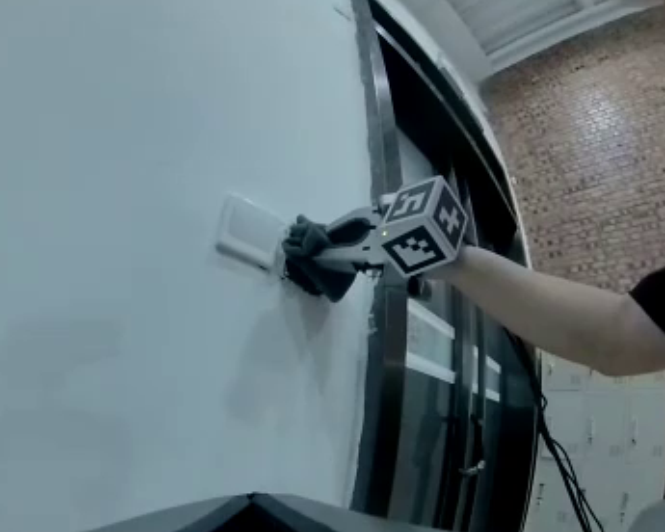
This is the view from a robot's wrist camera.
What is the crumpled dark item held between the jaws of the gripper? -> A dark cloth
camera to the point at (234, 320) distance pls
Measure in centimetres. Round it. Spell it out. -> Thirty-two centimetres.
What's the distance from my viewpoint to the switch at (247, 232)? Measure in centimetres. Round it. Spell it out. -> Thirty-seven centimetres.
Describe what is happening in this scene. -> A person's arm reaches in from the right, using a hand-held gripper to press a dark cloth against a white fixture on a pale wall. A dark-framed glass door or window stands beside the wall, with brickwork and pale lockers or cabinets in the background.
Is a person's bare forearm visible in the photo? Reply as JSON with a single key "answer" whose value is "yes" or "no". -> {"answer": "yes"}
